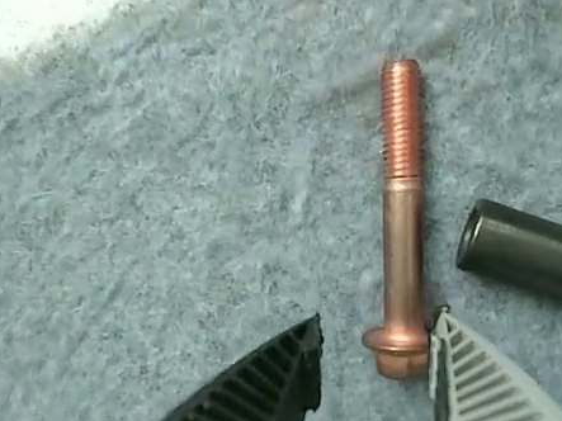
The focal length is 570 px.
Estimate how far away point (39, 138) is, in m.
0.153
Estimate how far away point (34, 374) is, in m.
0.164
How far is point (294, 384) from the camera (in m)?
0.111
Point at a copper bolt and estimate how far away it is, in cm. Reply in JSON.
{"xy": [400, 343], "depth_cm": 13.6}
